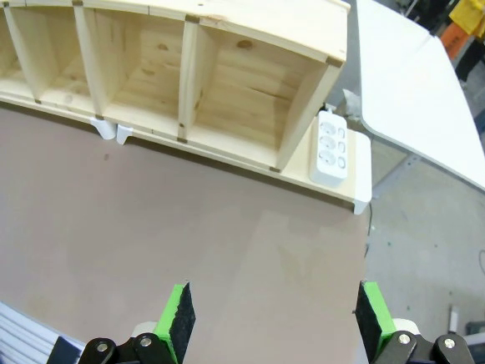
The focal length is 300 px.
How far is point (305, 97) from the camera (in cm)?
47.6
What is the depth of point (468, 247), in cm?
200.9
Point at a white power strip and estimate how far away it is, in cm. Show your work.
Location: (329, 160)
Endpoints: (311, 148), (346, 150)
Size in the image = sqrt((346 - 311)**2 + (150 - 148)**2) = 35 px
True size ~ 7.6 cm
Distance = focal length * true size / size in the image = 300 * 7.6 / 35 = 65.1 cm
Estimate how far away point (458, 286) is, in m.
1.818
